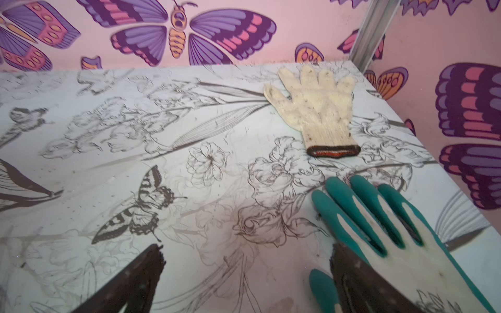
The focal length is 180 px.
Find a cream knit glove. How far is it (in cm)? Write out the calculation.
Location: (314, 108)
Edges: (278, 113), (352, 108)
Size in the image = sqrt((352 - 278)**2 + (113 - 108)**2) = 74 px
Physical size ~ 11.6 cm
Distance from the camera = focal length * physical size / size in the image = 180 * 11.6 / 74 = 28.2 cm
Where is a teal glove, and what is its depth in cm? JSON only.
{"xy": [379, 230], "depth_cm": 15.2}
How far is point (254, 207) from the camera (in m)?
0.19
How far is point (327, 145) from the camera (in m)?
0.23
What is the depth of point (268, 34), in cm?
37.6
